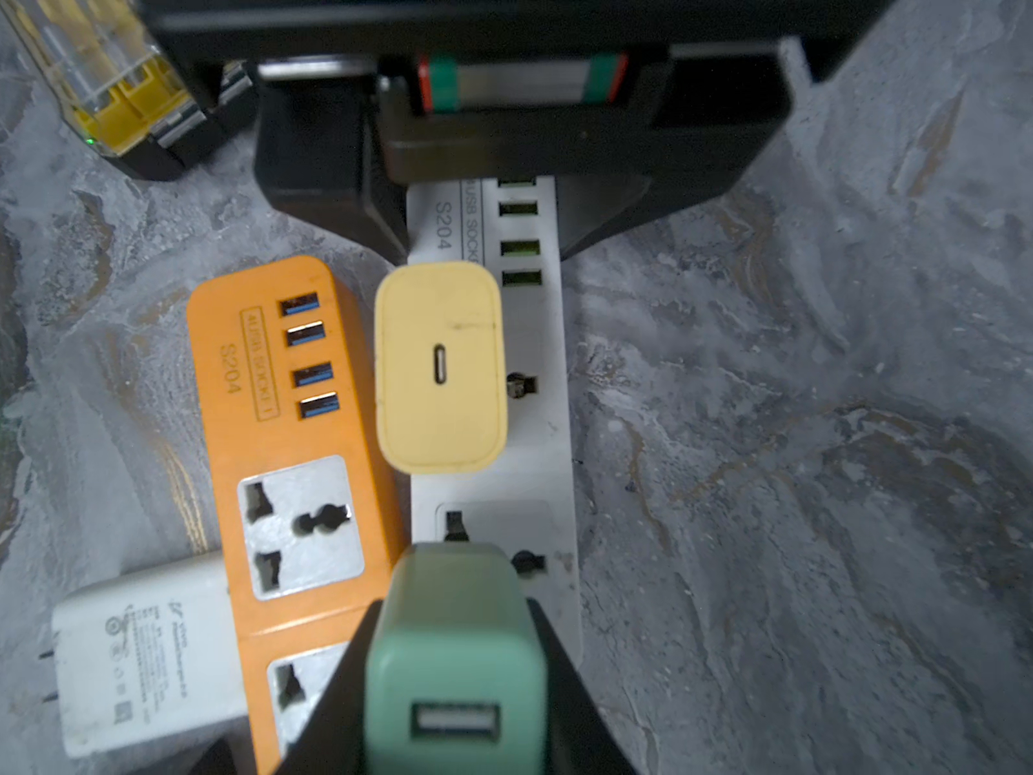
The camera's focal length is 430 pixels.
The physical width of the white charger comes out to 5.5 cm.
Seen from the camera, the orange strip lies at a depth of 13.3 cm.
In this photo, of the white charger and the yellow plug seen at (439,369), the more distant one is the white charger.
